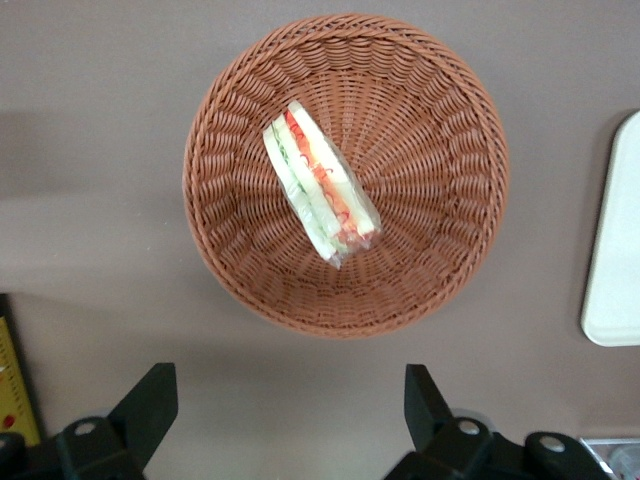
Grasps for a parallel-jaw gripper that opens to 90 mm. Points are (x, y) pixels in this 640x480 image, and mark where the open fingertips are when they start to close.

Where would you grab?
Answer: [[279, 211], [348, 150]]

